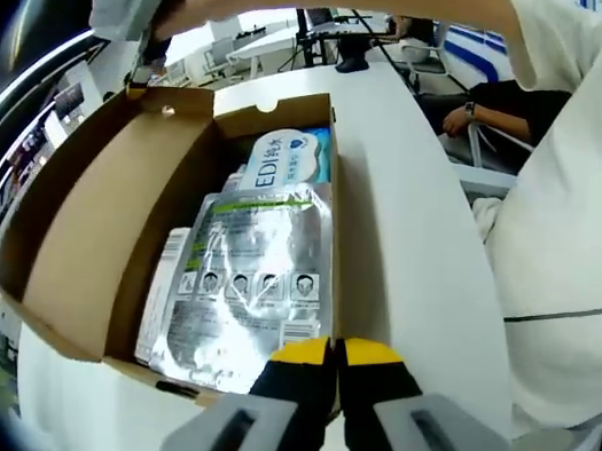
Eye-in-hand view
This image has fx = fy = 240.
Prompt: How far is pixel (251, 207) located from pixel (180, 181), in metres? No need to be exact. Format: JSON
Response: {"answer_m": 0.10}

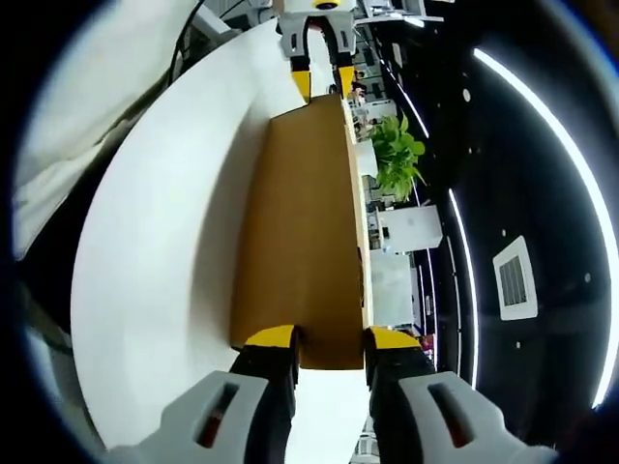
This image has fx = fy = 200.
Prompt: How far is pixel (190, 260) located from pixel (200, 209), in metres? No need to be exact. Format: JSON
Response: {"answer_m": 0.04}

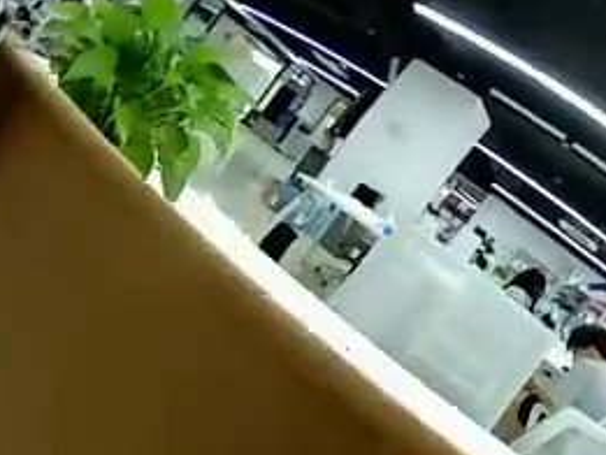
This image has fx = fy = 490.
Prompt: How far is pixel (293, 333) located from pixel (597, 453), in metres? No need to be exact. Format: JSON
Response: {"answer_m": 1.11}

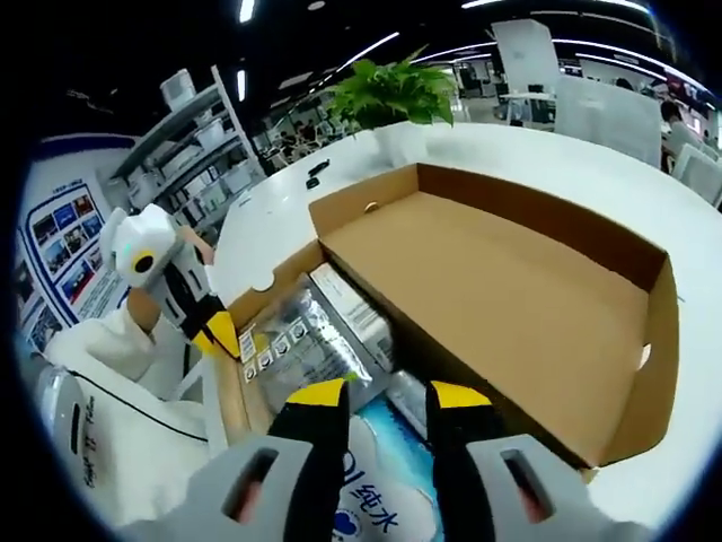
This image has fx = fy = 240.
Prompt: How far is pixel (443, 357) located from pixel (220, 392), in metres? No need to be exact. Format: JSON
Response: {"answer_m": 0.17}

